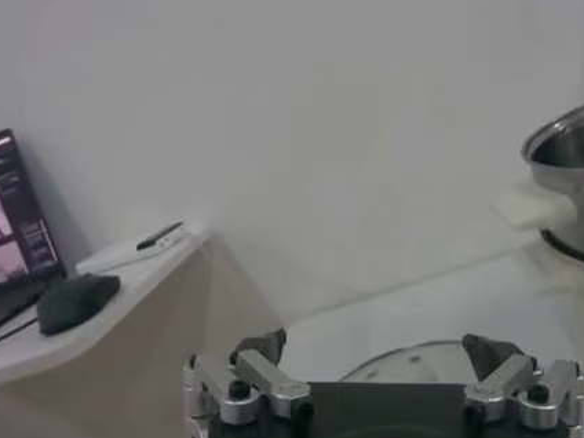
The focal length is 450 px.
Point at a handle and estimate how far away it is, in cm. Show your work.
Location: (532, 207)
Edge pixels: (493, 209), (571, 201)
Size in the image = √((571 - 493)² + (209 - 201)²) = 78 px
True size ≈ 6.3 cm
Depth = focal length · true size / size in the image = 450 · 6.3 / 78 = 36.3 cm
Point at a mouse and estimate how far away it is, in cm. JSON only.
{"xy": [73, 302], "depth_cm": 46.9}
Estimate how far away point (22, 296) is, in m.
0.683
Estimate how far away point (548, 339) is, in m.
0.501
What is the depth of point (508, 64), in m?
0.630
